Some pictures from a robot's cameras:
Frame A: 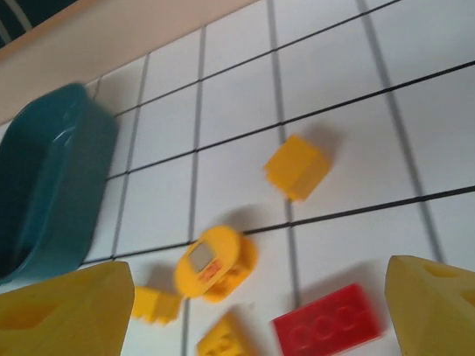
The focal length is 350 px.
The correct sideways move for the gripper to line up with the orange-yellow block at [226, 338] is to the left.
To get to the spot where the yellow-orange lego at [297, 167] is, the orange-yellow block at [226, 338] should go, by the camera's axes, 53 mm to the right, 119 mm up and 24 mm forward.
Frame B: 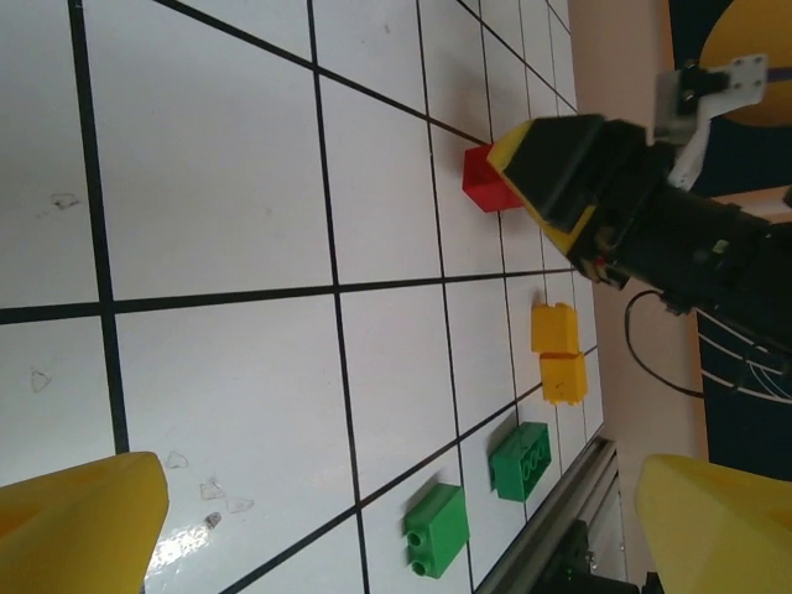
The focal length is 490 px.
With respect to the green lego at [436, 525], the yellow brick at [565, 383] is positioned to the right in the frame.
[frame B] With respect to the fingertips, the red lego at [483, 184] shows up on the right side of the frame.
